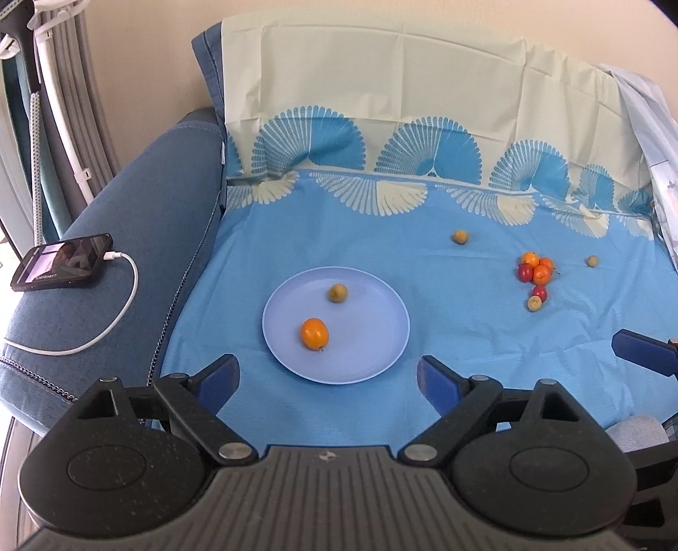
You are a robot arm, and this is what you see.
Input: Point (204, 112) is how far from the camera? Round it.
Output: The camera is 69 cm from point (204, 112).
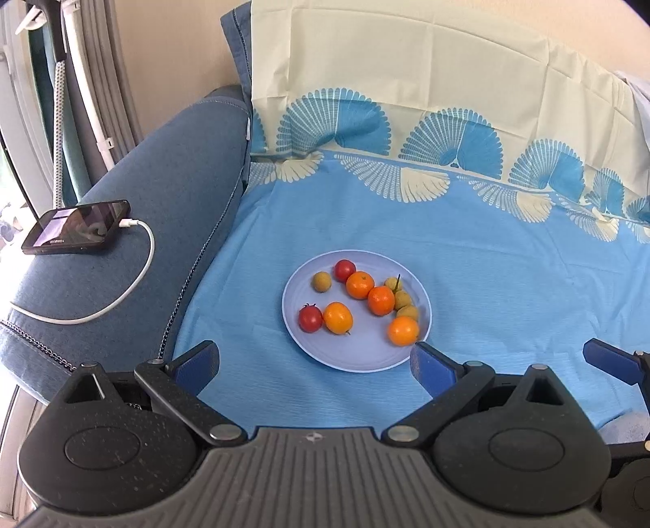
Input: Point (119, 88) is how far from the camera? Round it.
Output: The camera is 66 cm from point (119, 88).
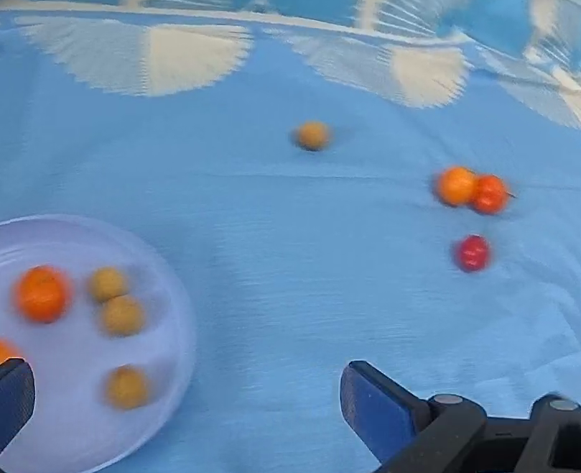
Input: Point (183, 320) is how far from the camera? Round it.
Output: The camera is 34 cm from point (183, 320).
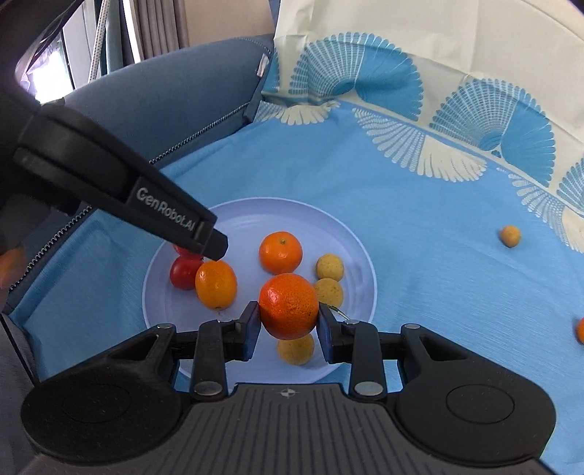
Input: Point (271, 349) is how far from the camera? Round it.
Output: The camera is 19 cm from point (271, 349).
